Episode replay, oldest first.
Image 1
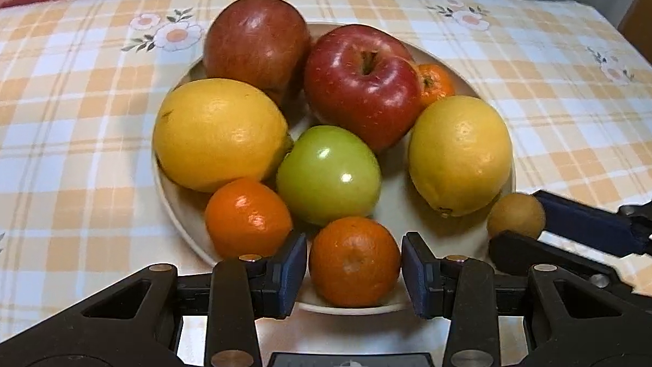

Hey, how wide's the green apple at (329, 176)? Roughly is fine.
0.05 m
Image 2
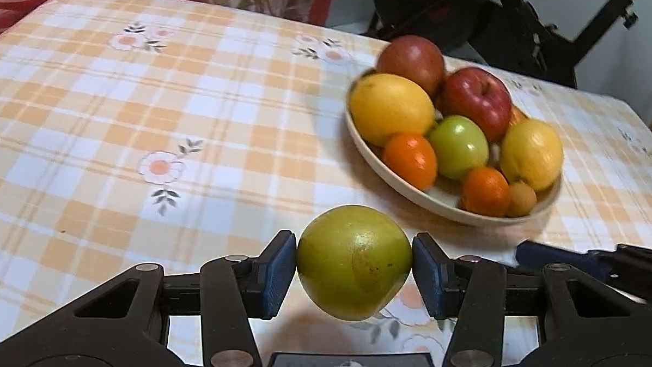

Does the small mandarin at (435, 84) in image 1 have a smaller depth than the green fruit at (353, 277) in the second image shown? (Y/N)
N
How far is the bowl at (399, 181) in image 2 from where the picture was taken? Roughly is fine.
0.26 m
